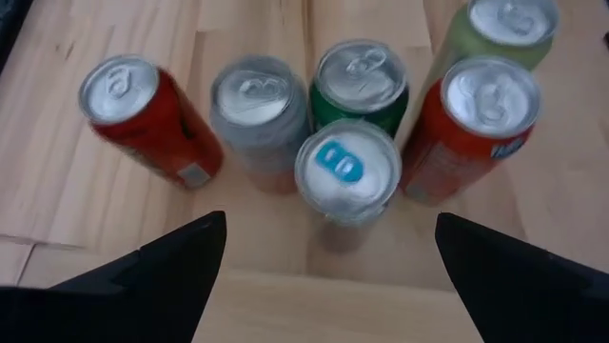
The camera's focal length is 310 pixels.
Operator: Someone wants to drag the red can seen at <143, 113> to the grey can seen at <259, 105>. Do they drag it right or left in the picture?
Robot: right
Operator: Consider the blue-tabbed can seen at <346, 171>. Is the pale green can seen at <500, 28> to its right or its left in the image?
Robot: right
Operator: If the robot picked up the blue-tabbed can seen at <346, 171>, would it need to carry it left or right to reach the orange can seen at <472, 120>?
Robot: right
